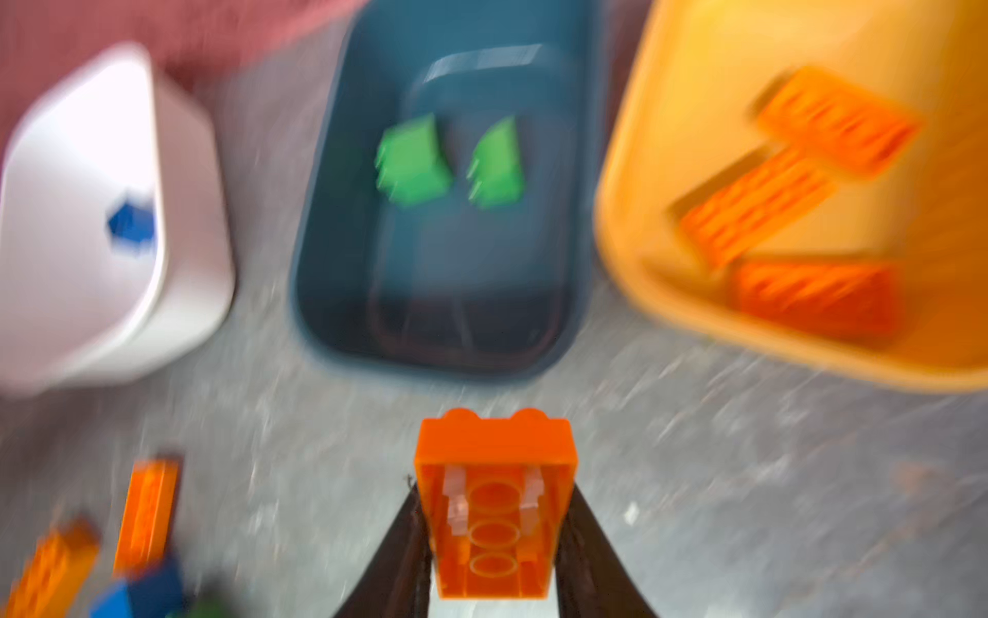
### Someone wants to drag the green cube near (413, 170) to the orange lego near (787, 187). Do they drag it right or left in the picture?
Right.

### The yellow container near (718, 50) needs to end up where the orange lego near (787, 187) is; how far left/right, up/down and forward/back should it go by the camera's axes?
0.2 inches right, 3.8 inches down and 1.8 inches back.

### Relative to the green cube near (413, 170), is the yellow container near (718, 50) up or down in the image?
Up.

### With the gripper fingers opening to 0.6 inches, is the orange lego near (787, 187) too wide to fit between them? Answer yes or no.
Yes.

